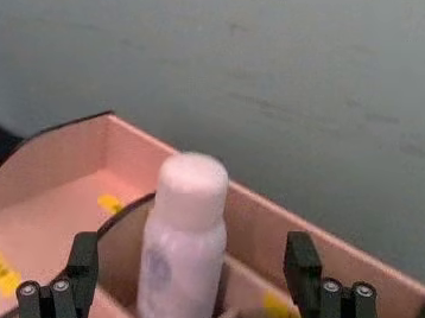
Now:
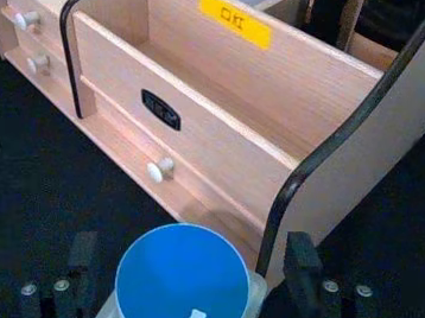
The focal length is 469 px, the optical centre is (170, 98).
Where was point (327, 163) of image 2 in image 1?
out of view
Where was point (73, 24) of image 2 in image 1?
out of view
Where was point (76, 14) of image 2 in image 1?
out of view
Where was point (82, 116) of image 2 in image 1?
out of view
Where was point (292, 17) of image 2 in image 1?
out of view
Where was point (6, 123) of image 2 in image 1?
out of view
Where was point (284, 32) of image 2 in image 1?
out of view
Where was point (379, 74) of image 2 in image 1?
out of view
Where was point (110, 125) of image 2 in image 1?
out of view
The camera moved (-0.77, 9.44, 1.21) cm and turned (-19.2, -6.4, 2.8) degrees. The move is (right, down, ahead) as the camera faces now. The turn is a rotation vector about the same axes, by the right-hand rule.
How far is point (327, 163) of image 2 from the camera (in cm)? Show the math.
Same point in image 1: out of view, so can't triangulate
Depth ~ 18.1 cm
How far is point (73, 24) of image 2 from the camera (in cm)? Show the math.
Same point in image 1: out of view, so can't triangulate
Depth ~ 27.4 cm
